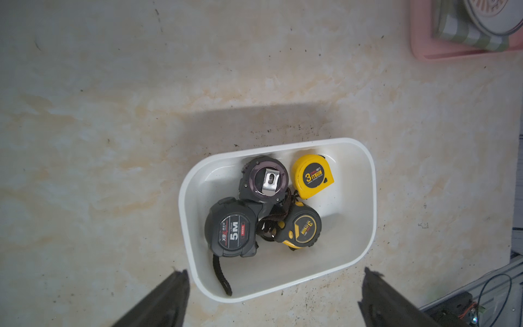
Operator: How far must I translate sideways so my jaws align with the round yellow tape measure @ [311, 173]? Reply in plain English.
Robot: The side offset from the fingertips to the round yellow tape measure @ [311, 173] works out to 0.061 m right.
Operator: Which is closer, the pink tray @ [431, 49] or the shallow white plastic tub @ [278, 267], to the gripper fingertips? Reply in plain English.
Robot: Measured against the pink tray and the shallow white plastic tub, the gripper tips sit closer to the shallow white plastic tub.
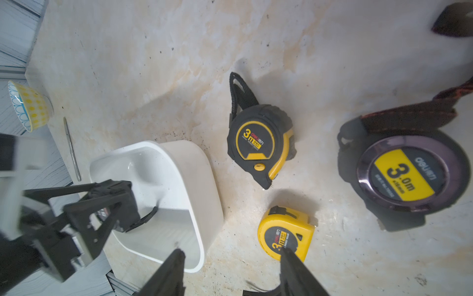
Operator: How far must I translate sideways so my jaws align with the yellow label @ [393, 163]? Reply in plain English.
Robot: The side offset from the fingertips to the yellow label @ [393, 163] works out to 0.103 m right.
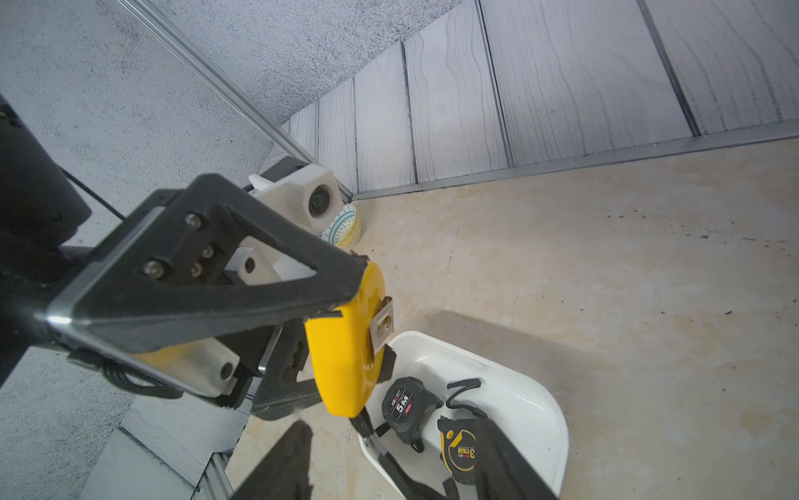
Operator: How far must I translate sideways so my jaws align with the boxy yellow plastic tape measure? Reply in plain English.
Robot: The side offset from the fingertips to the boxy yellow plastic tape measure works out to 0.018 m left.
